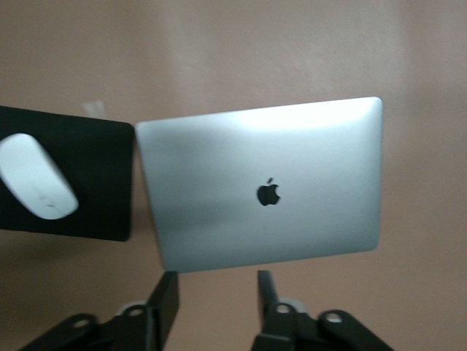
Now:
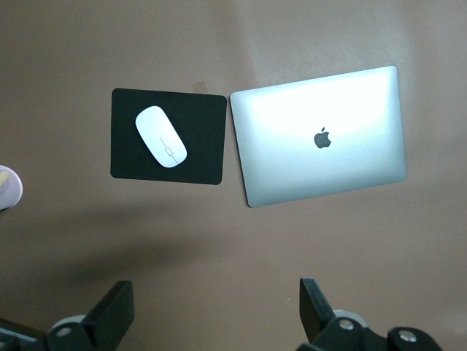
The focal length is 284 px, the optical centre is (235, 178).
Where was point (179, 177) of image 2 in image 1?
[69, 230]
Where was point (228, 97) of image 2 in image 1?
[134, 127]
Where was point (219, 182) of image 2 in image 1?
[126, 239]
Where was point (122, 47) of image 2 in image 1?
out of view
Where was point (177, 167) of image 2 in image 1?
[64, 220]
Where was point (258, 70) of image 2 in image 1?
[181, 89]
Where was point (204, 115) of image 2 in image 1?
[102, 150]
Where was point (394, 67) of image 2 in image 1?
[378, 99]
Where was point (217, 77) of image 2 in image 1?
[120, 95]
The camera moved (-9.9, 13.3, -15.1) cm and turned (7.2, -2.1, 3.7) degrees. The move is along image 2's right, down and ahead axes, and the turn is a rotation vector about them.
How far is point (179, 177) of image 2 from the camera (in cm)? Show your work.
In image 1: (69, 230)
Lens distortion: small
Without the rotation = (69, 230) rotated by (-7.2, 2.1, -3.7) degrees = (82, 277)
Shift in y = 277 - 177 = 100 px
Pixels from centre = 277 - 178 = 99 px
Depth = (focal length * move down - pixels from centre * move ahead) / shift = (284 * 13.3 - 99 * (-15.1)) / 100 = (3777.2 - (-1494.9)) / 100 = 5272.1 / 100 = 52.7 cm
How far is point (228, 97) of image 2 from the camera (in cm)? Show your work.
In image 1: (134, 127)
Lens distortion: small
Without the rotation = (134, 127) rotated by (-7.2, 2.1, -3.7) degrees = (145, 170)
Shift in x = 145 - 228 = -83 px
Pixels from centre = 145 - 235 = -90 px
Depth = (focal length * move right - pixels from centre * move ahead) / shift = (284 * (-9.9) - (-90) * (-15.1)) / (-83) = (-2811.6 - 1359) / (-83) = -4170.6 / (-83) = 50.2 cm
